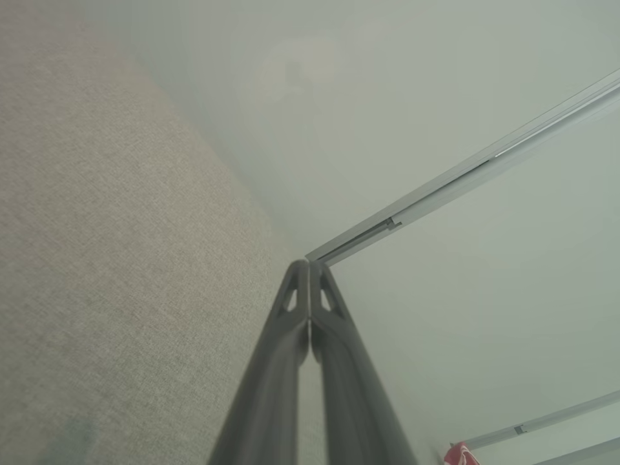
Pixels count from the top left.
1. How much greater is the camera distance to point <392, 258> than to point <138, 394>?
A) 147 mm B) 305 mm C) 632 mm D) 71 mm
C
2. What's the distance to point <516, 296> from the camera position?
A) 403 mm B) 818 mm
B
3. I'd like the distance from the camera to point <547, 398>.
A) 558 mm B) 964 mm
B
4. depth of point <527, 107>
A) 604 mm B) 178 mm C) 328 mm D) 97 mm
A
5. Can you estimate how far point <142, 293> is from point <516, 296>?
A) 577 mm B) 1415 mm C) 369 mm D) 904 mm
D
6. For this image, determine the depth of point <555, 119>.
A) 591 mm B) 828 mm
A
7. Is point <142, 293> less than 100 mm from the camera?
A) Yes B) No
B
